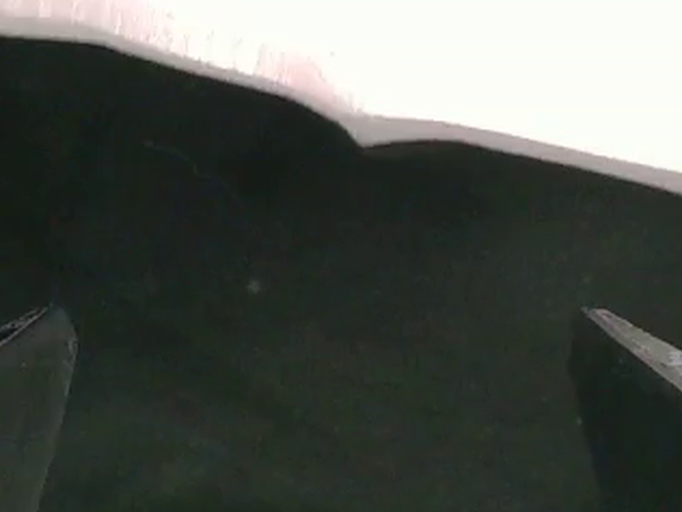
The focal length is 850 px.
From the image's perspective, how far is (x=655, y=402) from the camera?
0.368 ft

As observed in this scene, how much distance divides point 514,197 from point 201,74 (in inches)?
2.90

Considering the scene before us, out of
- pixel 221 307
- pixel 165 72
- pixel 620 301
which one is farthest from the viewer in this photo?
pixel 620 301

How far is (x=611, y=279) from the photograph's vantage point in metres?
0.203

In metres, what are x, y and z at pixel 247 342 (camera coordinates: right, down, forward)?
(-0.020, 0.018, 0.183)

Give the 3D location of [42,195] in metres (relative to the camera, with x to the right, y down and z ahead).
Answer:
(-0.056, -0.011, 0.158)

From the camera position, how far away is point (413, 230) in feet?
0.601

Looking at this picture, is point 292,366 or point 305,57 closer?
point 305,57

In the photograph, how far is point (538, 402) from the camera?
21.2 centimetres

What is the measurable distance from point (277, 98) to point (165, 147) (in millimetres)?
24

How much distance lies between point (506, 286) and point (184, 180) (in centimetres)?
7.8

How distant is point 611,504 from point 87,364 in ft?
0.344

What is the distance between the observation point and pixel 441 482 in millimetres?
214

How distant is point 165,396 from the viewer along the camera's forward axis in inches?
7.21

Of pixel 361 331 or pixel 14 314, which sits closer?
pixel 14 314

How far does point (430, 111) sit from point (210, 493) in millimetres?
100

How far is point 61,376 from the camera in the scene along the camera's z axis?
0.145 meters

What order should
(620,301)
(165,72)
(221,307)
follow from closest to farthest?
1. (165,72)
2. (221,307)
3. (620,301)

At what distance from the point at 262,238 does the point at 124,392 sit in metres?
0.044

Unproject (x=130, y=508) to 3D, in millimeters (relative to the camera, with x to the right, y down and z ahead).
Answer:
(-47, 57, 191)

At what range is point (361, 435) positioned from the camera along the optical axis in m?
0.201

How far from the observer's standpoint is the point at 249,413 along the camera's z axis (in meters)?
0.191

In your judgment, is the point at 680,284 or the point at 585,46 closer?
the point at 585,46
